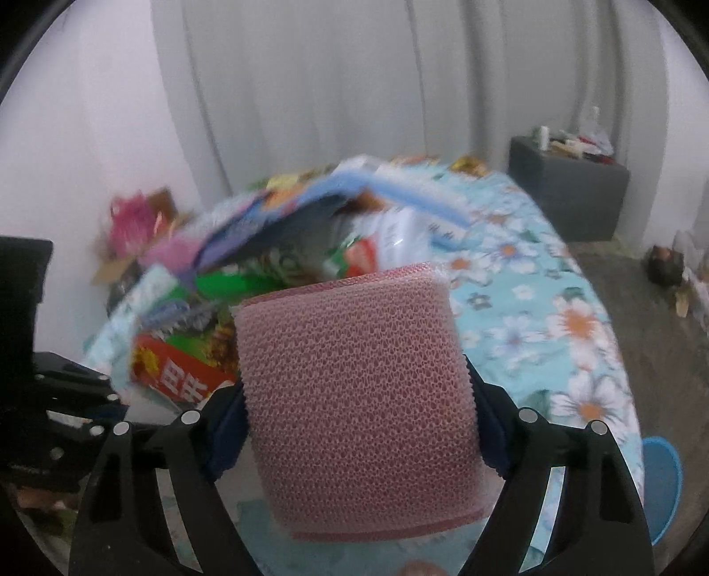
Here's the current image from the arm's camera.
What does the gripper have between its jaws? A pink, textured, cloth-like item
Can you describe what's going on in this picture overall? A gripper with black jaws is in front of a pink, textured, roughly rectangular item, with a table in a floral cloth behind it. A jumble of colourful packets and other items is piled on the table. Pale curtains hang at the back, and a dark grey box-shaped stand with things on top is in the corner.
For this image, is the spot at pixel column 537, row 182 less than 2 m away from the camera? Yes
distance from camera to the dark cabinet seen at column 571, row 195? About 0.832 m
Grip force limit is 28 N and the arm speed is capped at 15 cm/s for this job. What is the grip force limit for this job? 28 N
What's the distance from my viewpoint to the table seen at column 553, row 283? About 0.229 m
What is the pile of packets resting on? A table with a blue floral cloth
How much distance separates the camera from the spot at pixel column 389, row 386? About 0.087 m
